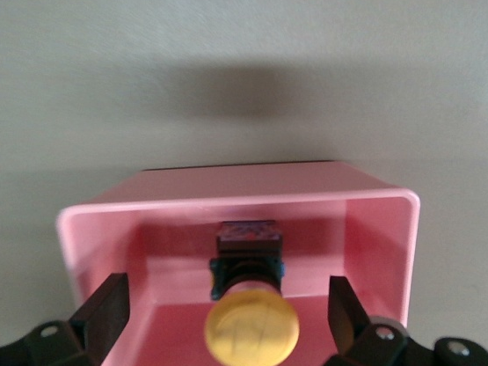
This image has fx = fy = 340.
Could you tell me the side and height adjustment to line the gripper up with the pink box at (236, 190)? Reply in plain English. The horizontal and vertical correction to target the pink box at (236, 190) is 2 millimetres to the right and 47 millimetres up.
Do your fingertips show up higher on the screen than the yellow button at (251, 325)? Yes.
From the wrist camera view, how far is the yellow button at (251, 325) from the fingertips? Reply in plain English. Measured at the fingertips, my distance to the yellow button at (251, 325) is 30 millimetres.
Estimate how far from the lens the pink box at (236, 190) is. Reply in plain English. The depth of the pink box at (236, 190) is 153 millimetres.
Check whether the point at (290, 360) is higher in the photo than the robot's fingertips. No.
